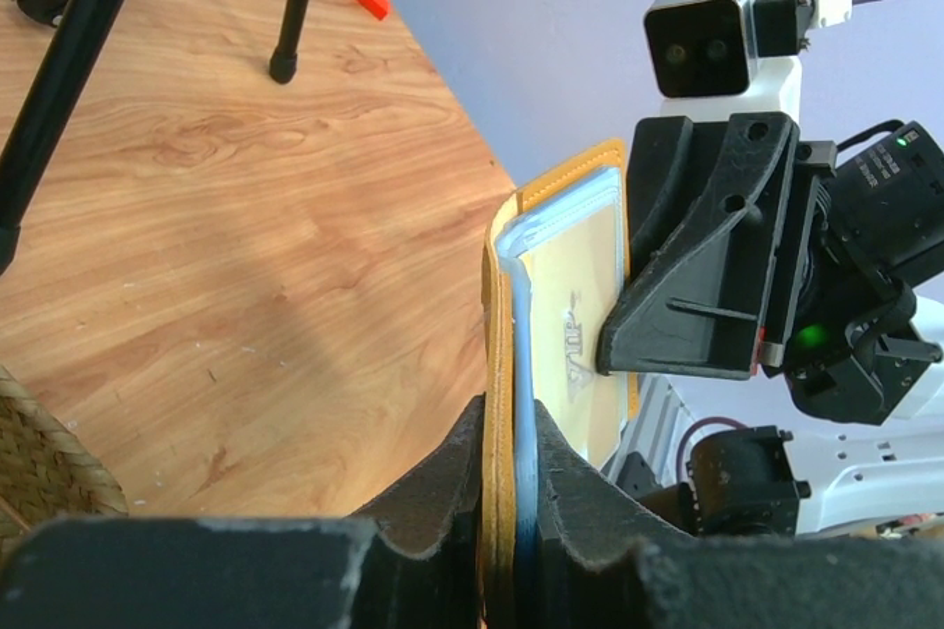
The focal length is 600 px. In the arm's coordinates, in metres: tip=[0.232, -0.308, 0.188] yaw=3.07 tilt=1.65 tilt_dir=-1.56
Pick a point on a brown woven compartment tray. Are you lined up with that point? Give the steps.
Brown woven compartment tray: pixel (7, 473)
Spot straight below the gripper: (184, 608)
Offset right in the image ≈ -0.077 m
Offset up in the image ≈ 0.018 m
Image right, in the arm's axes = (cos(yaw), sin(yaw)) = (cos(3.07), sin(3.07)) = (-0.997, 0.072)
Image up, in the arm's axes = (-sin(yaw), cos(yaw)) = (-0.072, -0.997)
Move = offset right * image right + offset up * image up = -0.077 * (-0.997, 0.072) + 0.018 * (-0.072, -0.997) = (0.075, -0.023) m
New position = tip + move = (0.232, -0.308) + (0.075, -0.023) = (0.307, -0.331) m
Distance to move = sqrt(0.075^2 + (-0.023)^2) = 0.078 m
Lined up (within 0.02 m)? 0.078 >= 0.02, so no
